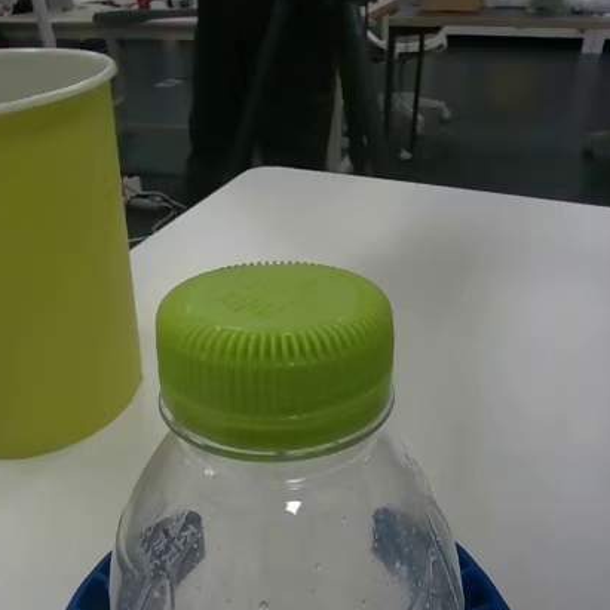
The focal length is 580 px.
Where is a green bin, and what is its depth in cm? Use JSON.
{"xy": [27, 276], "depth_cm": 33.0}
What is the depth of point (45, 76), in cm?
41.3
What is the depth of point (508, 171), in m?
3.03
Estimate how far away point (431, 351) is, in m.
0.49
